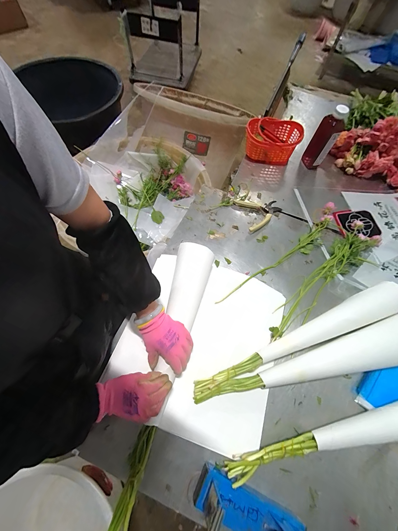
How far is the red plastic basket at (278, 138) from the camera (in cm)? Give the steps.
Endpoints: (245, 136), (304, 136)
Real size ~ 21.8 cm
Apparent size = 304 - 245 = 59 px
Focal length ~ 210 px
Depth = focal length * real size / apparent size = 210 * 21.8 / 59 = 77.6 cm
